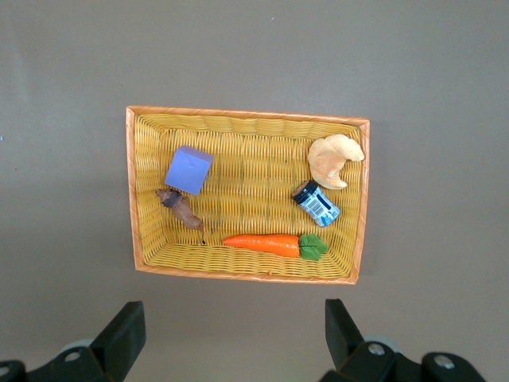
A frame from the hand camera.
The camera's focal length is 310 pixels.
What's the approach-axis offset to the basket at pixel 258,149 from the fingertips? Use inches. 16.0 in.
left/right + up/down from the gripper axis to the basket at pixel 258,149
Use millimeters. Right: 19 mm, then up: 91 mm.
